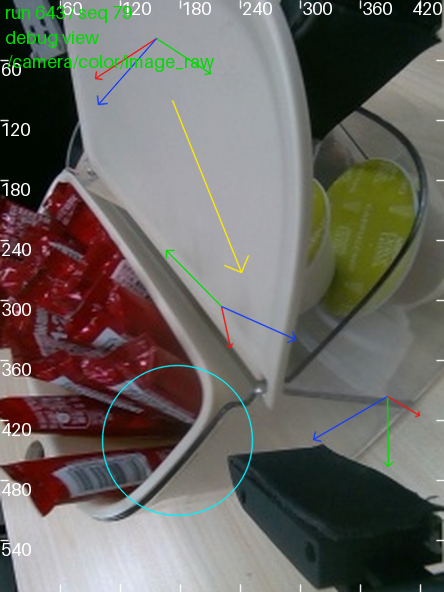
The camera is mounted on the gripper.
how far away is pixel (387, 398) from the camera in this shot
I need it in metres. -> 0.173
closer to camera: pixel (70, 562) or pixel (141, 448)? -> pixel (141, 448)
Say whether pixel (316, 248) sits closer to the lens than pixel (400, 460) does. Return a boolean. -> True
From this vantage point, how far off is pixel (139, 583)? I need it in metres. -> 0.287
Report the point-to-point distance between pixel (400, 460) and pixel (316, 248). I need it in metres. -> 0.127
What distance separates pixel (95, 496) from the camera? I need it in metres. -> 0.121
